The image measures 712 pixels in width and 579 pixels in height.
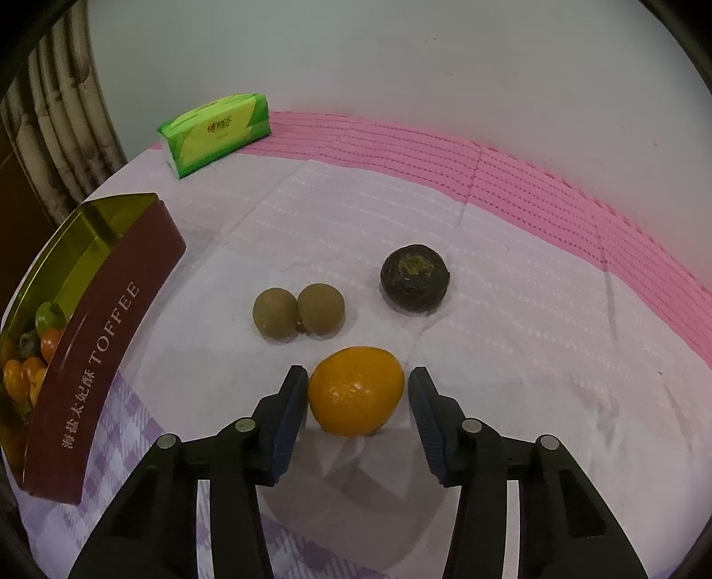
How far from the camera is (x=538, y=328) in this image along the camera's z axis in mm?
139

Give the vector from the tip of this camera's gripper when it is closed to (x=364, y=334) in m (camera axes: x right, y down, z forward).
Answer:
(0.003, -0.020, 0.011)

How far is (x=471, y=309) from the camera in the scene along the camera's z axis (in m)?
0.148

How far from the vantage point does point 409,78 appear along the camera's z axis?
0.819 feet

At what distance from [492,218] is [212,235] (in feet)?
0.728

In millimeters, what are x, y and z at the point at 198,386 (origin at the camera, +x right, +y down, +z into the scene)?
(-83, 44, 122)

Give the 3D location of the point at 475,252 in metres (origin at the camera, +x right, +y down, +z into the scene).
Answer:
(0.080, -0.035, 0.173)

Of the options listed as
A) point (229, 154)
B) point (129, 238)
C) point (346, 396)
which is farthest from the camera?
point (229, 154)

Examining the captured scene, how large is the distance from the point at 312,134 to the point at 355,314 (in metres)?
0.266

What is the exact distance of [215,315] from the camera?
0.146m

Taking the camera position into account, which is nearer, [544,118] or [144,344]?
[144,344]

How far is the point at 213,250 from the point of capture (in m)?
0.177

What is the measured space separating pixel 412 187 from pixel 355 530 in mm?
237

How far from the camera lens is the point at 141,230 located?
133 millimetres

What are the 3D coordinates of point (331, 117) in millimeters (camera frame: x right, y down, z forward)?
(-36, -261, 322)

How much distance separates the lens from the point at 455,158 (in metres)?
0.251

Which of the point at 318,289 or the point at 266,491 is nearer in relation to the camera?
the point at 266,491

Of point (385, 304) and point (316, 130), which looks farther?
point (316, 130)

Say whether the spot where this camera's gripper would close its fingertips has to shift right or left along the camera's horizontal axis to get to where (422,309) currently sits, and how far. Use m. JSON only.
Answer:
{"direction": "right", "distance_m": 0.034}

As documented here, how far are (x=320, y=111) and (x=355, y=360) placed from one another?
39.5cm

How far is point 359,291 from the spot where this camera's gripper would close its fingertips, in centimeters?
5.0

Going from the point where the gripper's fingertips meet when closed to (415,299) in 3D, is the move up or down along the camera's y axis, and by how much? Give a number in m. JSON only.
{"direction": "up", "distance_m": 0.039}

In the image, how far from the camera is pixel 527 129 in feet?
0.740

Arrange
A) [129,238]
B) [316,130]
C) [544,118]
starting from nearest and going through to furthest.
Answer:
[129,238] < [544,118] < [316,130]

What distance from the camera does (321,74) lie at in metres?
0.287

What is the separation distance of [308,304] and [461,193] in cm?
17.0

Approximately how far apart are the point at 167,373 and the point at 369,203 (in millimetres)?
182
